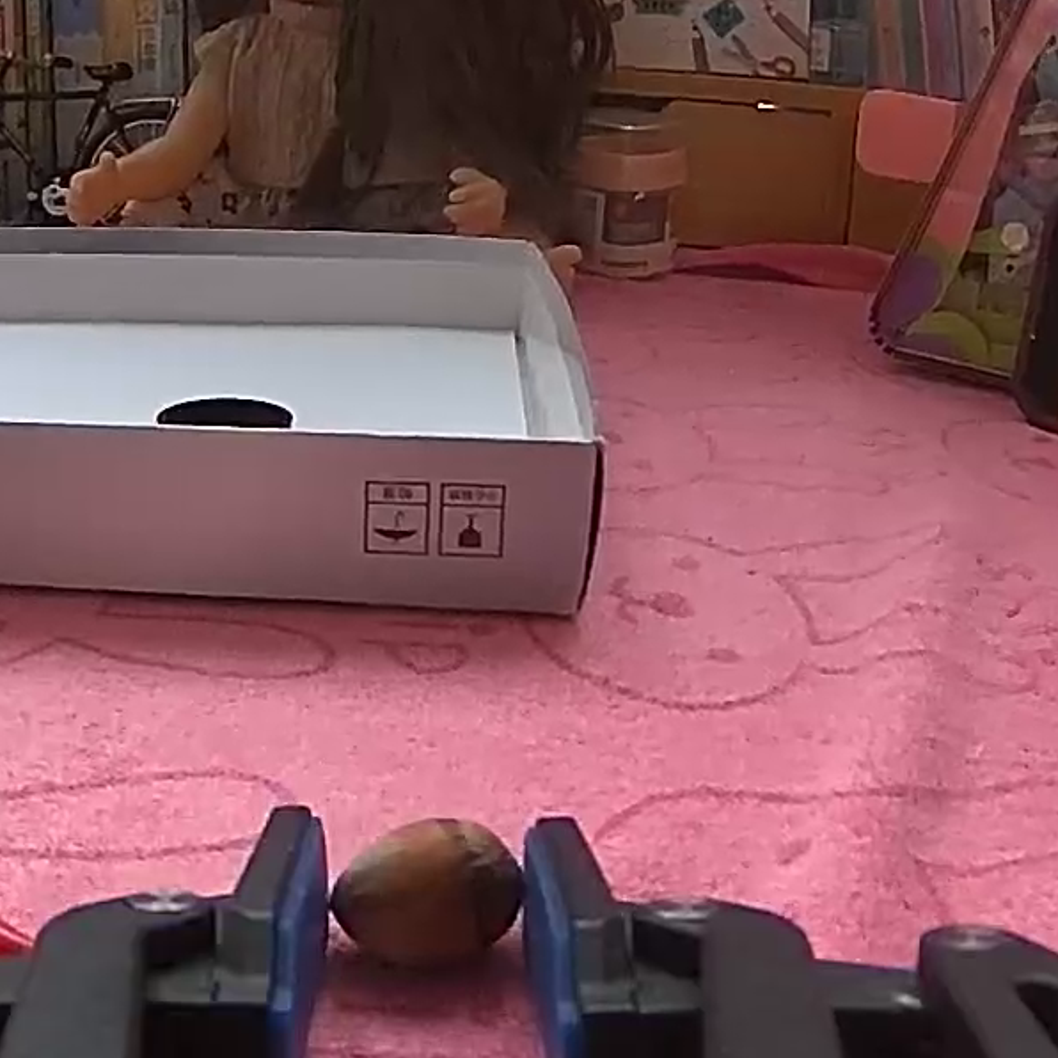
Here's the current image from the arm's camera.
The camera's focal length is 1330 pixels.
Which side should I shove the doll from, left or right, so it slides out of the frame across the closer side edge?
Right
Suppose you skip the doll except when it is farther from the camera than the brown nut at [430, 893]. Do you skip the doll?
No
